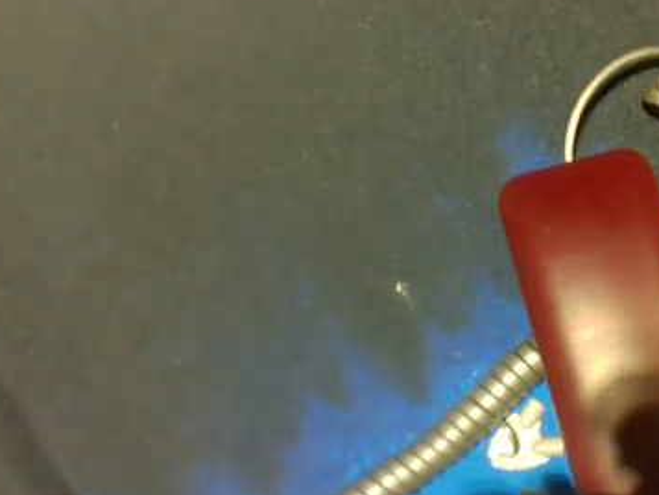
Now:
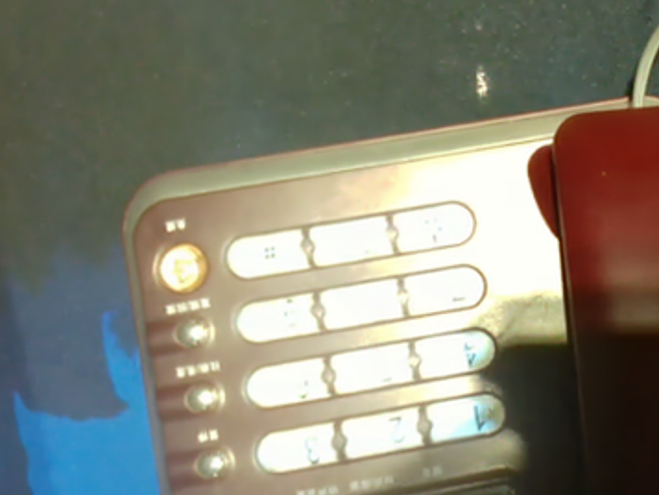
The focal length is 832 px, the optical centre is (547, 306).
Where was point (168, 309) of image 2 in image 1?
out of view
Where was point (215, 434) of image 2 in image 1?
out of view
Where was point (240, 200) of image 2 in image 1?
out of view
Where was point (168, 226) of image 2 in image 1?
out of view
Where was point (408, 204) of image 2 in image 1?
out of view
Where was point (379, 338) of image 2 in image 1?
out of view
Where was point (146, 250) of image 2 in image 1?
out of view
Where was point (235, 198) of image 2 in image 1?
out of view
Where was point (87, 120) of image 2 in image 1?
out of view
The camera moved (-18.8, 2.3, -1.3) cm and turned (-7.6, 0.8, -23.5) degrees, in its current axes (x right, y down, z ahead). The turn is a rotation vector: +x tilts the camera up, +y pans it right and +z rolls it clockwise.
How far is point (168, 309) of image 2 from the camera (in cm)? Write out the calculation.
In image 1: out of view, so can't triangulate
Estimated depth: about 23.5 cm
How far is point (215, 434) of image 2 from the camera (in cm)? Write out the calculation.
In image 1: out of view, so can't triangulate
Estimated depth: about 23.4 cm
